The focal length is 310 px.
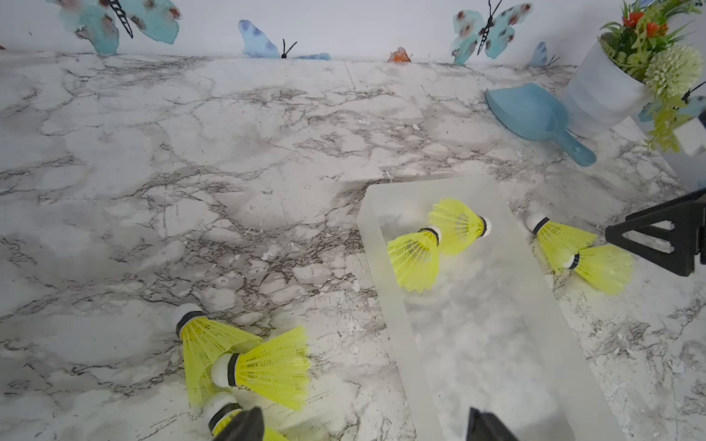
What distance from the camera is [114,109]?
38.7 centimetres

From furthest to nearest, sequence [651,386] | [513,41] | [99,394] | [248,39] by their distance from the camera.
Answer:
[513,41], [248,39], [651,386], [99,394]

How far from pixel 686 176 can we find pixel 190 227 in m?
0.88

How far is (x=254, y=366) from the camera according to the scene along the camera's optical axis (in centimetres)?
25.5

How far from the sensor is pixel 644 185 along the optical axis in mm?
539

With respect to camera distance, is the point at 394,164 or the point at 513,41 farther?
the point at 513,41

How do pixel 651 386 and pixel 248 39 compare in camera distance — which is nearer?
pixel 651 386

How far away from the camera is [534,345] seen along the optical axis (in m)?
0.35

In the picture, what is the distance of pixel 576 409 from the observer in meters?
0.30

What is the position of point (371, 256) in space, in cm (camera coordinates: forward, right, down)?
(34.3, 2.1, 3.8)

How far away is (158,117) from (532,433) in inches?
20.88

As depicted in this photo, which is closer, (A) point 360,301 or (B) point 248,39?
(A) point 360,301

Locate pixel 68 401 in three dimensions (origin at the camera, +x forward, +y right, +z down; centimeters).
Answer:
(24.1, -22.0, 13.2)

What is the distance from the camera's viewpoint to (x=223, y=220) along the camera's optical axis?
0.34m

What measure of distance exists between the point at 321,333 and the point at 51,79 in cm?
41.7

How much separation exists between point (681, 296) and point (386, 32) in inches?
22.52

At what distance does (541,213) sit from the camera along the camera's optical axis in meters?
0.43

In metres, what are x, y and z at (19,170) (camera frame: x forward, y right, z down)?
(0.327, -0.329, -0.045)

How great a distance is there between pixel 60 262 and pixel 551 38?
0.81 m

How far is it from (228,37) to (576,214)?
0.56 m

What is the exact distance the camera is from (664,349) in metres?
0.38

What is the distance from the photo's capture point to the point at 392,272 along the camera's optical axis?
0.29 metres

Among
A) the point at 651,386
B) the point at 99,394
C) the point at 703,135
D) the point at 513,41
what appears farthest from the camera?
the point at 513,41
